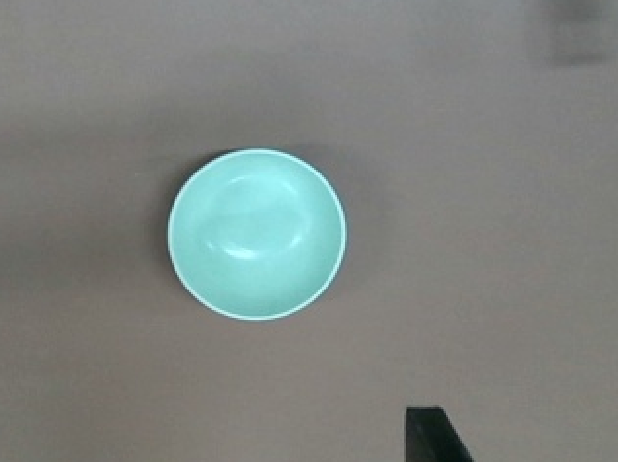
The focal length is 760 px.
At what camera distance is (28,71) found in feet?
1.860

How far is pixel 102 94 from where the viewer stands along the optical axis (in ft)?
1.901

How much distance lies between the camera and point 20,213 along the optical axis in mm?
598

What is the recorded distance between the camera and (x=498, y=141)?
24.68 inches

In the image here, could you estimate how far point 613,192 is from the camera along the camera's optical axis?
2.129 feet

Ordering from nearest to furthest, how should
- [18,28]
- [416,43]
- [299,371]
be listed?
[18,28]
[416,43]
[299,371]

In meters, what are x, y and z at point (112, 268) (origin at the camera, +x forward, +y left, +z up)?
(0.620, 0.164, -0.030)

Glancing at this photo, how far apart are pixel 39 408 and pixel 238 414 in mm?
171

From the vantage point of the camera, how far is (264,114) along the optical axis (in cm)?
59.9

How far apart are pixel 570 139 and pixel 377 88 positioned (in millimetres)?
165

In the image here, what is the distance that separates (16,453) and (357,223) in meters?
0.356

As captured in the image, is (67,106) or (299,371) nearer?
(67,106)

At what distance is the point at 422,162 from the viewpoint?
625 millimetres

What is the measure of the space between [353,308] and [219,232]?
0.436ft

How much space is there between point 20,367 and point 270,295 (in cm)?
22.4

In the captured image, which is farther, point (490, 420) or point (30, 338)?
point (490, 420)

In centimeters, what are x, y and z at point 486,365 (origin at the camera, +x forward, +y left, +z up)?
(68.1, -15.0, -11.3)

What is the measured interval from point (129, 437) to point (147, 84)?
12.06 inches

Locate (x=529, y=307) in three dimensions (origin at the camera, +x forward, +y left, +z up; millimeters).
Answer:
(670, -185, -62)

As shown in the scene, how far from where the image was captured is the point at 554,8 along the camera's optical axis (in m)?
0.601

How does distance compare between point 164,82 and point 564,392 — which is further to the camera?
point 564,392

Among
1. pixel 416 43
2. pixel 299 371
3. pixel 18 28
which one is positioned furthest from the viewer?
pixel 299 371

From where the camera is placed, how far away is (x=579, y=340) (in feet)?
2.243
